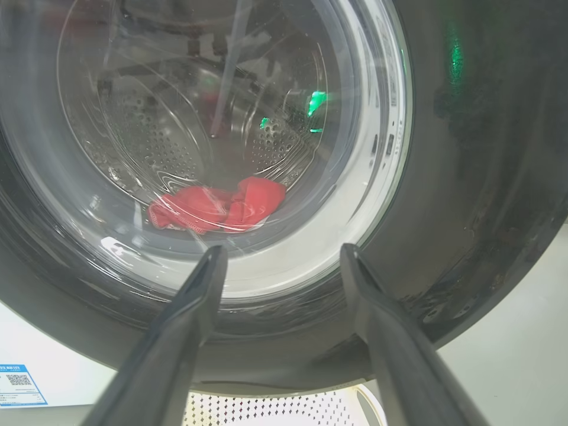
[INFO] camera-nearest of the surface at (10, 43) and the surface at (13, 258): the surface at (10, 43)
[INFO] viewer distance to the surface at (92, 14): 9.7 inches
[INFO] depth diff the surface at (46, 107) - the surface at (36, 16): 1.4 inches
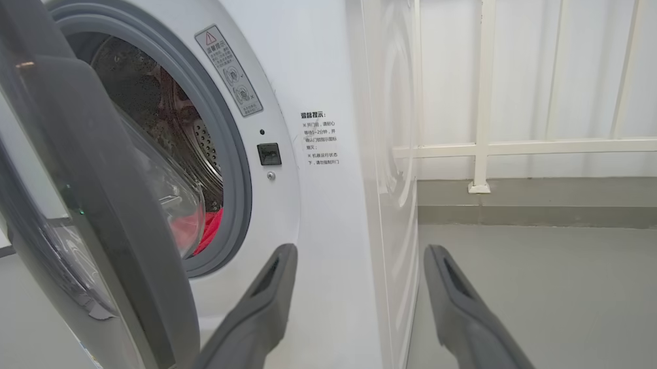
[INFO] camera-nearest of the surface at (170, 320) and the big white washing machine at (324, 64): the surface at (170, 320)
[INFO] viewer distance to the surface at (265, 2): 10.8 inches
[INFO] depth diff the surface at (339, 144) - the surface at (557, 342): -11.8 inches
